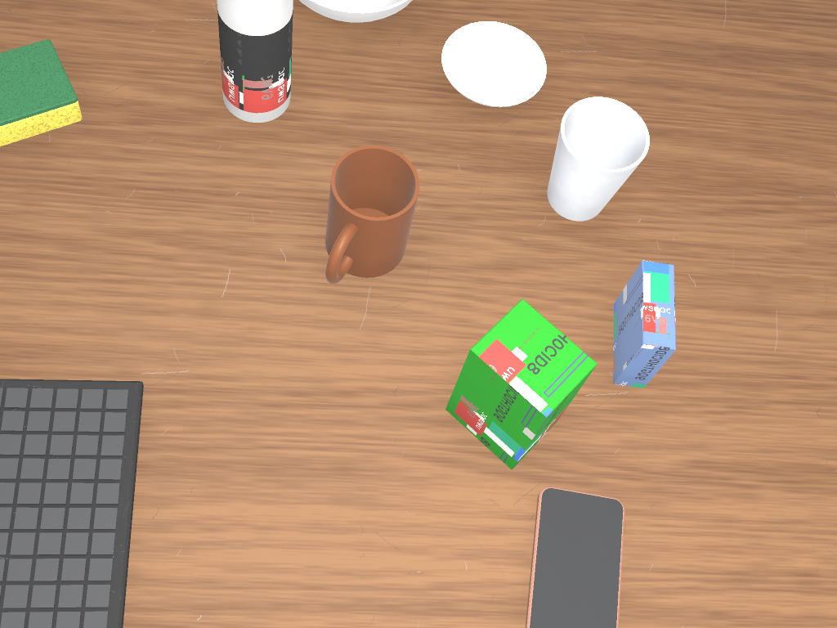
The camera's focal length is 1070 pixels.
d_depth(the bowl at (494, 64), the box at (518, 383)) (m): 0.28
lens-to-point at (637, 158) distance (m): 0.92
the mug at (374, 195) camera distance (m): 0.94
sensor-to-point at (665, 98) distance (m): 1.06
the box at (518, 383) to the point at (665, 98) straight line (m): 0.43
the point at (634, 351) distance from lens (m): 0.86
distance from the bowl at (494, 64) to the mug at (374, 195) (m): 0.21
